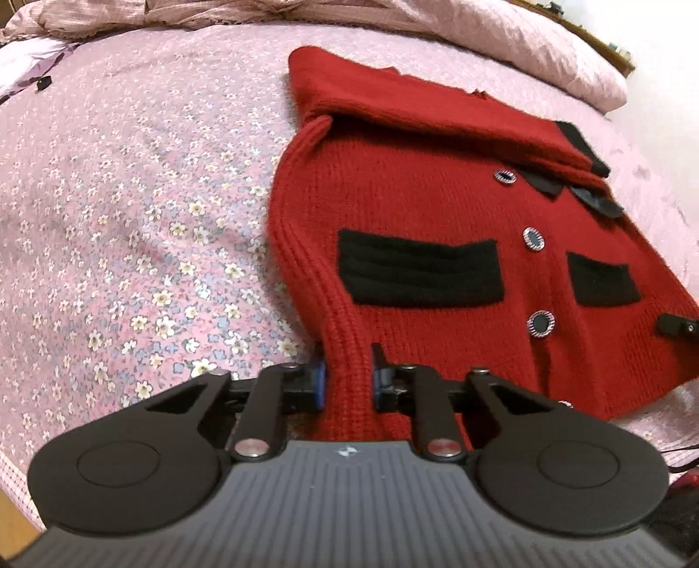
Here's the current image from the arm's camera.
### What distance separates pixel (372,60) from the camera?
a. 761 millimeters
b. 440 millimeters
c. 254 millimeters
b

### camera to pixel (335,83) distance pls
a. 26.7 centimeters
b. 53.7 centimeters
a

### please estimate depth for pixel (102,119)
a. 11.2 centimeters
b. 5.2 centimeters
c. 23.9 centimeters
c

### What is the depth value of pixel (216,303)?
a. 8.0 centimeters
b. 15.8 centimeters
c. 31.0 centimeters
b

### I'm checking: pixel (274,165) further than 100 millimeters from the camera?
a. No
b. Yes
b

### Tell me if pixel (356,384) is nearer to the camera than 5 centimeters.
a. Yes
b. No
b

